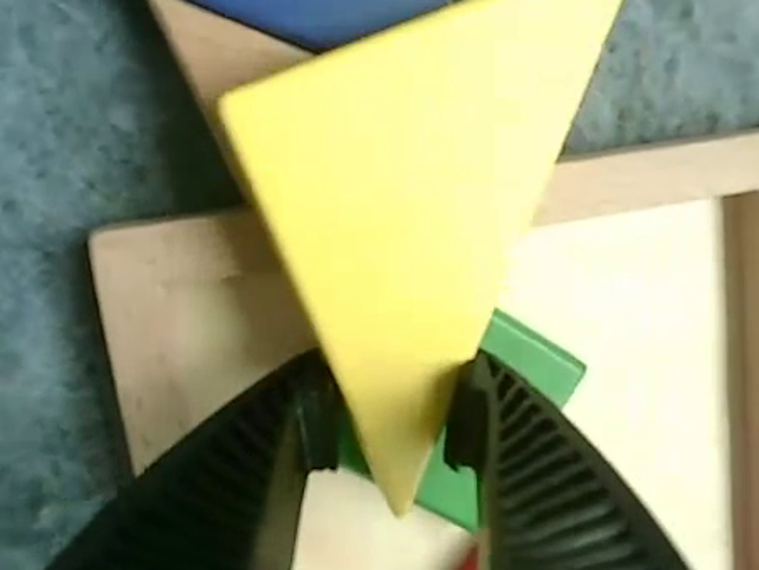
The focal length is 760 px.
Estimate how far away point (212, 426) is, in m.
0.100
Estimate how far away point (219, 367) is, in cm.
12.3
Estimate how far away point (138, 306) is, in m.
0.112
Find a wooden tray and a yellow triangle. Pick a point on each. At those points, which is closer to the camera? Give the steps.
Wooden tray: pixel (664, 261), depth ≈ 13.9 cm
Yellow triangle: pixel (398, 155), depth ≈ 10.7 cm
Compare the depths: 10.7 < 13.9
Closer to the camera: yellow triangle
